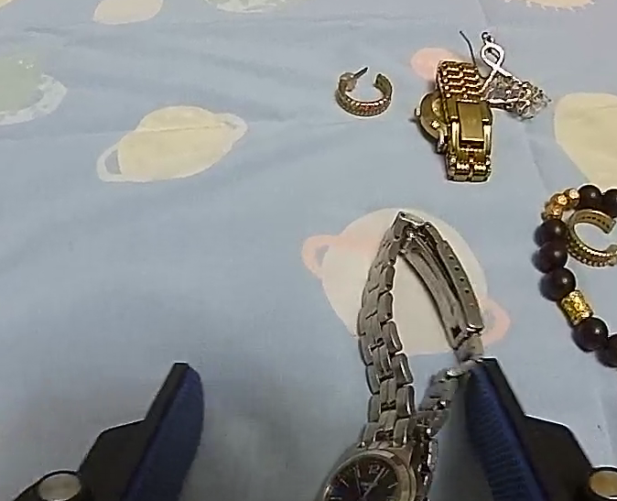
[request] Determine whether the gold watch is located at a distance greater than 0.2 meters from the camera. Yes or no?
[reply] No.
[request] Quick one: depth of the silver watch at <370, 494>, in m?
[reply] 0.105
[request] Depth estimate for pixel <179, 66>, please. Answer in m.
[reply] 0.184
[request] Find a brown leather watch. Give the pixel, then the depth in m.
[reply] Not visible.
